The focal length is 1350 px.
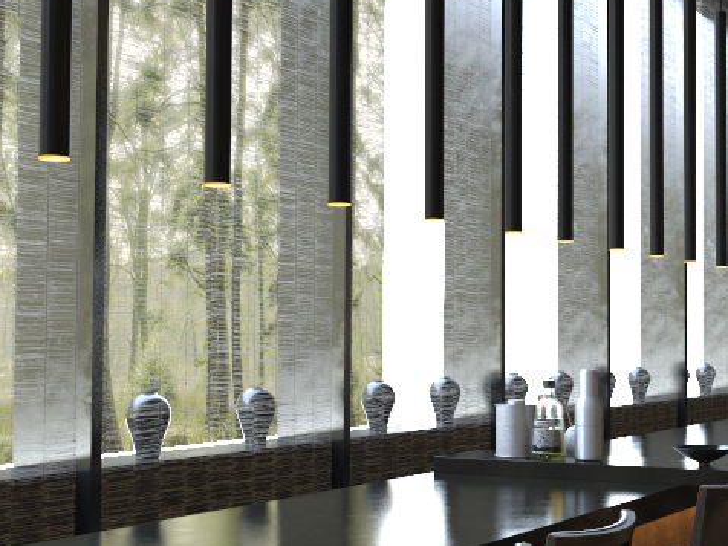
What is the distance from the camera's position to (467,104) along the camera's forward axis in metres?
7.19

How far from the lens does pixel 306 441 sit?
5.60m

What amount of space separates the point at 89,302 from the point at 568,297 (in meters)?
4.03

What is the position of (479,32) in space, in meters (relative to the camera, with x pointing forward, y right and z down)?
(7.01, 0.60, -1.25)

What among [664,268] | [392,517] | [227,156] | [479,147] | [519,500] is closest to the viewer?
[227,156]

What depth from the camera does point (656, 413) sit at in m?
9.22

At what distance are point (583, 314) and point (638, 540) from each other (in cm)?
291

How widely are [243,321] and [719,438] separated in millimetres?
20128

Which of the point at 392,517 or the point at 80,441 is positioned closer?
the point at 392,517

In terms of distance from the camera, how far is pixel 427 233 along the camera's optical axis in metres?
6.50

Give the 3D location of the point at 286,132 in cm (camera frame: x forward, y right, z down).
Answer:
(595, -33, -61)

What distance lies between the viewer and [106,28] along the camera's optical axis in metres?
4.56

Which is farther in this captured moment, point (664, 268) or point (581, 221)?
point (664, 268)

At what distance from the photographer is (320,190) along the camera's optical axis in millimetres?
5725

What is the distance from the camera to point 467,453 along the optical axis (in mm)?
5456

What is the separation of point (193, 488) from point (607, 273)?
13.2ft

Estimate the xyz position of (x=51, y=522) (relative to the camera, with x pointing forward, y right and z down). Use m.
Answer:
(4.40, -0.99, 0.79)

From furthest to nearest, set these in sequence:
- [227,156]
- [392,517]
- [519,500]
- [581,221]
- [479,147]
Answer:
[581,221] > [479,147] > [519,500] > [392,517] > [227,156]

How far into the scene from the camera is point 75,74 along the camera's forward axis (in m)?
4.57

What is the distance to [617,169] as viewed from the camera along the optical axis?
209 inches

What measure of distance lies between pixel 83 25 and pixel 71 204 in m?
0.59

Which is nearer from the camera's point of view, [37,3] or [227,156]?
[227,156]

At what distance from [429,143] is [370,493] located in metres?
1.28
